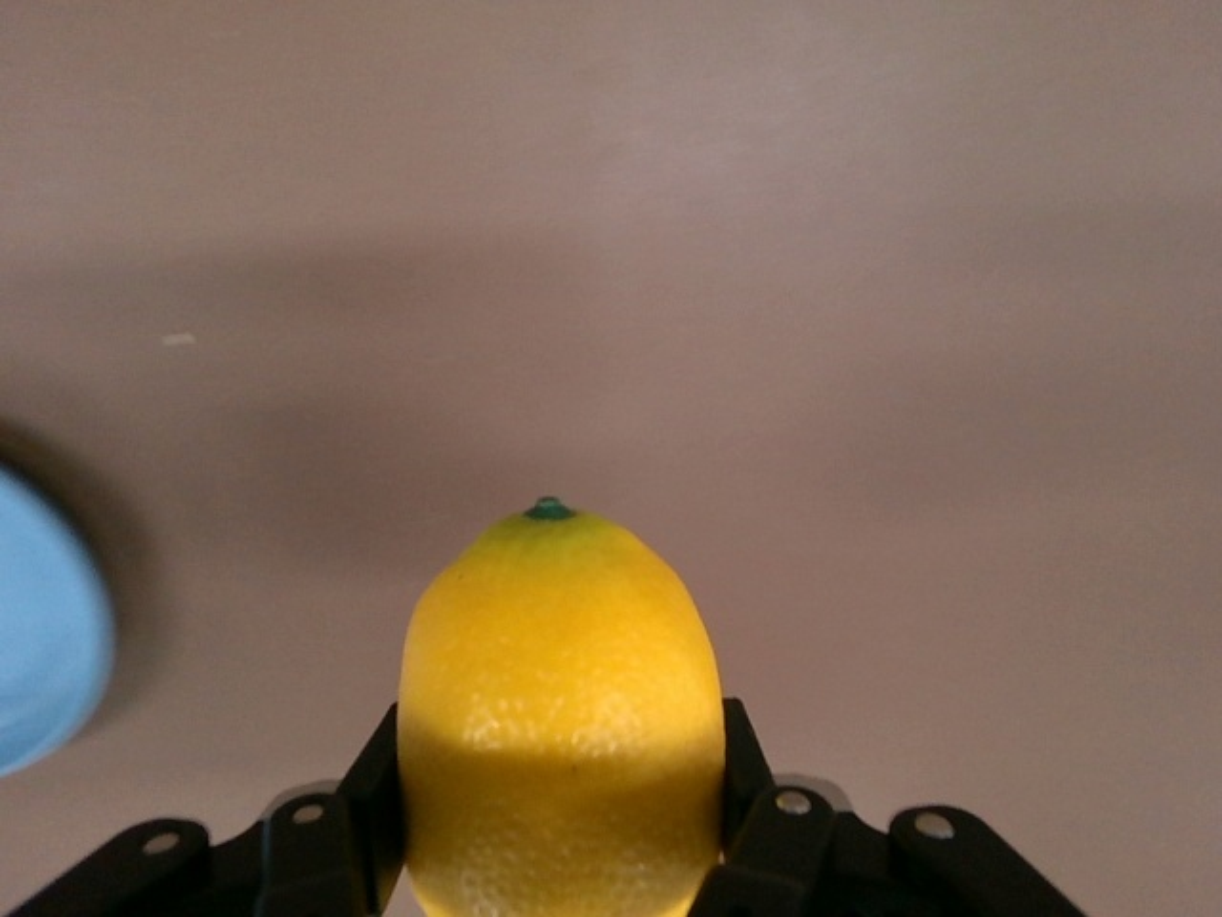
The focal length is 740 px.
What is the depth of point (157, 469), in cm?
35.2
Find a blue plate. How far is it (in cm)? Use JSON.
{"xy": [58, 621], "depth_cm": 36.0}
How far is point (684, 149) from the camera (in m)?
0.32
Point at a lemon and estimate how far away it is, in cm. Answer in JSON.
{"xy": [562, 736], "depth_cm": 11.3}
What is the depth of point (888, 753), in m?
0.46
